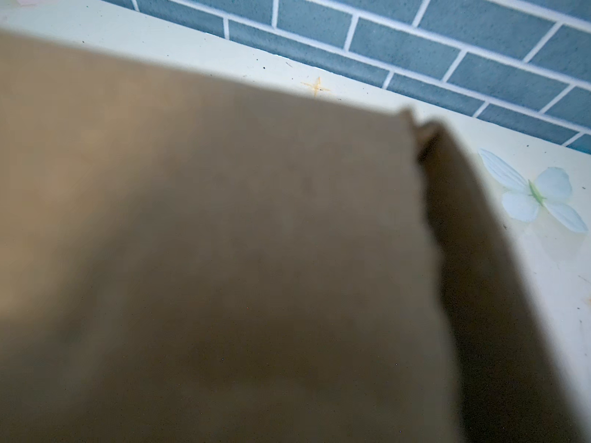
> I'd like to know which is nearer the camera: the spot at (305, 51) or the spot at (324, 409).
The spot at (324, 409)
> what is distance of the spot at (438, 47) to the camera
~29.5 cm
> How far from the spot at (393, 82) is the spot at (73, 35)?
~37.0 cm
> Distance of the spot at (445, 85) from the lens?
~32.4 cm
